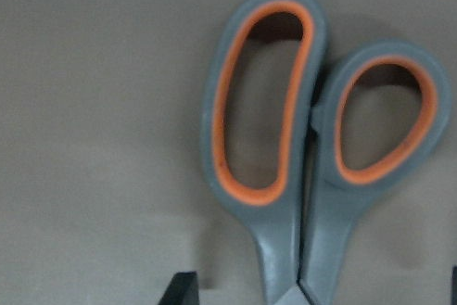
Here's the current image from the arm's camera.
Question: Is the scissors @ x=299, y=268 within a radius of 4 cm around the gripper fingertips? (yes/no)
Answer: Yes

